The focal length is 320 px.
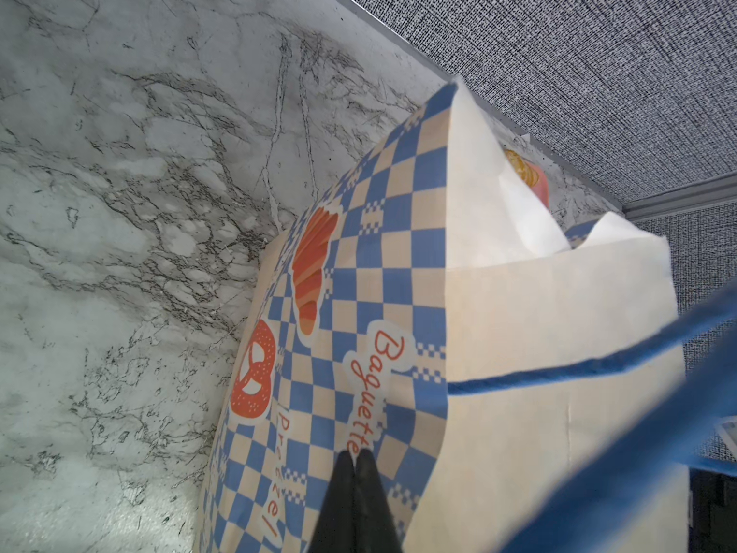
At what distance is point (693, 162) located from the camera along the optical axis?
634mm

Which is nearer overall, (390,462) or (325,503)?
(325,503)

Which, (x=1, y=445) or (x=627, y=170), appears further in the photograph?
(x=627, y=170)

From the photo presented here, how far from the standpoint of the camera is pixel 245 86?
0.335 m

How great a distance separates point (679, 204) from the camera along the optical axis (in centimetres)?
71.3

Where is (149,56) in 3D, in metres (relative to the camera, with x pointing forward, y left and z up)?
(0.290, 0.204, 0.190)

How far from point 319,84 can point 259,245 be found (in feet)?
0.647

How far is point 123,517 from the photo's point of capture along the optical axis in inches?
9.90

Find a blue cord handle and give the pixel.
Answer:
(576, 374)

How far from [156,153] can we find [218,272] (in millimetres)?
115

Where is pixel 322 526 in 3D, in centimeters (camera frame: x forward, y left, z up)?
(6.3, 0.9, -4.7)

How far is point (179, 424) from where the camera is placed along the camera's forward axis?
0.912 feet

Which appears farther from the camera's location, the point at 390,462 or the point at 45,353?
the point at 45,353

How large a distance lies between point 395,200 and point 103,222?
279 millimetres

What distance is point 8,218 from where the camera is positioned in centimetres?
23.0

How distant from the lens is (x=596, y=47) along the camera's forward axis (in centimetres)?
45.2

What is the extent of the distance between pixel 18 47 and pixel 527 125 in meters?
0.649

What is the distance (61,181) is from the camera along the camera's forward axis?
249mm
